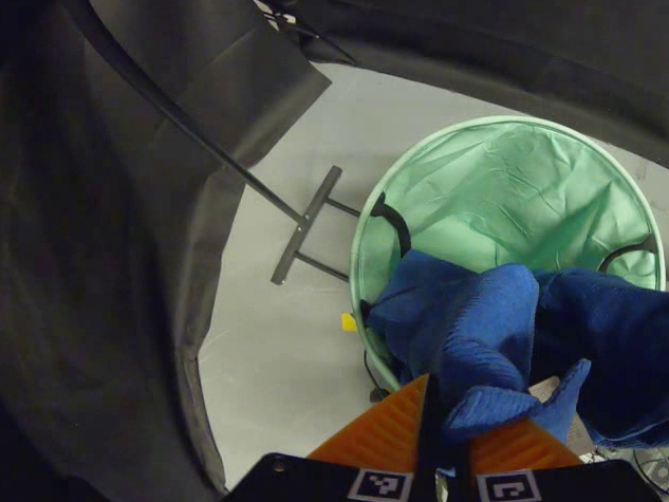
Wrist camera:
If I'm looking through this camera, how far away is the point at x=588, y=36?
411 mm
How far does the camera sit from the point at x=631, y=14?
280 mm
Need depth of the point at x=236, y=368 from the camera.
799 mm
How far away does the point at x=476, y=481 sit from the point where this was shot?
63 mm
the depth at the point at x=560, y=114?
708 mm
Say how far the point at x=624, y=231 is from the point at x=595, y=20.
504 mm
